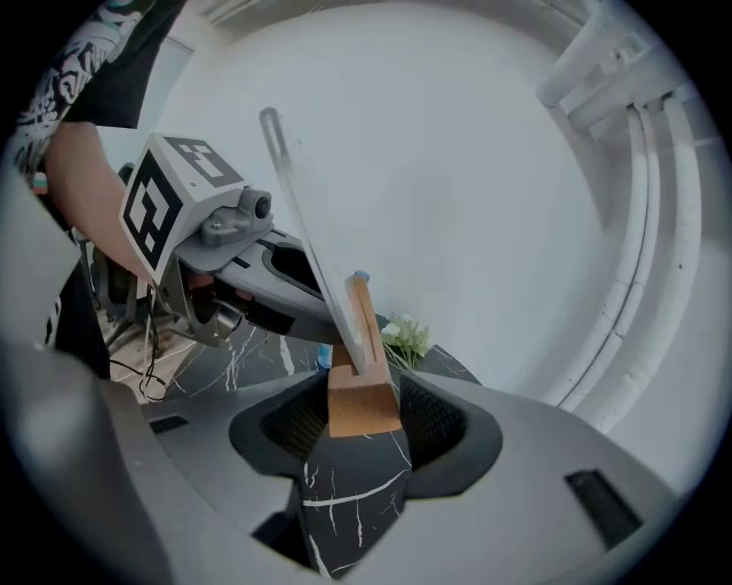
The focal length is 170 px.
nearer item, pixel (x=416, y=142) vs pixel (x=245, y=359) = Pixel (x=245, y=359)
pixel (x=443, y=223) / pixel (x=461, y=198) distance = 119 mm
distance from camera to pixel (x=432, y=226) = 586 mm
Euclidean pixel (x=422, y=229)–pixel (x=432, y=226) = 39 mm
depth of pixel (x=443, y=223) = 576 mm
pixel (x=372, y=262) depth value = 655 mm
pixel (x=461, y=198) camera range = 540 mm
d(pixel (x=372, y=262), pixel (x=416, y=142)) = 495 mm
